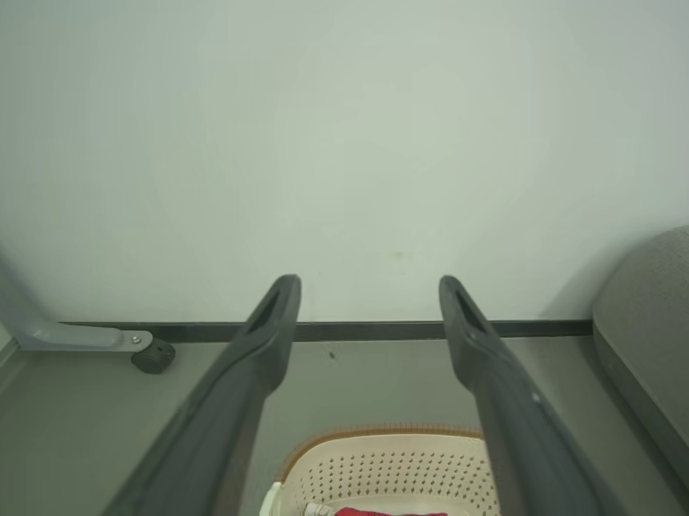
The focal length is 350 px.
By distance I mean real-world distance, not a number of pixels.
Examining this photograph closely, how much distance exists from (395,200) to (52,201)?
485mm

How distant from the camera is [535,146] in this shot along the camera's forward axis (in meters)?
0.478

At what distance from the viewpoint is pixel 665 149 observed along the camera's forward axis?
479 mm

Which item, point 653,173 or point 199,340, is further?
point 199,340

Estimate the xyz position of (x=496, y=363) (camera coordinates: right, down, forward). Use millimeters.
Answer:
(38, 27, 83)

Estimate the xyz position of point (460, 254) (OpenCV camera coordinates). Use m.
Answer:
(0.201, -0.006, 0.584)

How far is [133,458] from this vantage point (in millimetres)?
495

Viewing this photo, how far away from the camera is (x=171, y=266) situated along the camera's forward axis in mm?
571

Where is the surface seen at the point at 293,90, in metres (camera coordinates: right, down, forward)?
(-0.060, -0.203, 0.430)

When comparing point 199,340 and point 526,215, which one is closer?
point 526,215

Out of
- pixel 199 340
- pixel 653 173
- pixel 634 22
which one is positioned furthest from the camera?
pixel 199 340

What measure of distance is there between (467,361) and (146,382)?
0.653 meters

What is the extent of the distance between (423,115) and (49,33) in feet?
1.425

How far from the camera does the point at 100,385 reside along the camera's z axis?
0.586 meters

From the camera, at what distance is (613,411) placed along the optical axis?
57.6 centimetres

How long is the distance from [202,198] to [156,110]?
122 mm

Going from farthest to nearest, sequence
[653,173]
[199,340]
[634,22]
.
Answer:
[199,340]
[653,173]
[634,22]

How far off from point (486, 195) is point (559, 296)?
0.305 meters

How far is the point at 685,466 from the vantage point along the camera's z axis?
0.431 meters

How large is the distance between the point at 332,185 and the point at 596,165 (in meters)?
0.398

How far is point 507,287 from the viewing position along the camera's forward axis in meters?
0.637

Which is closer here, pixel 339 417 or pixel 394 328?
pixel 339 417

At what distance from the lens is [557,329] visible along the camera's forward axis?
70.5 centimetres
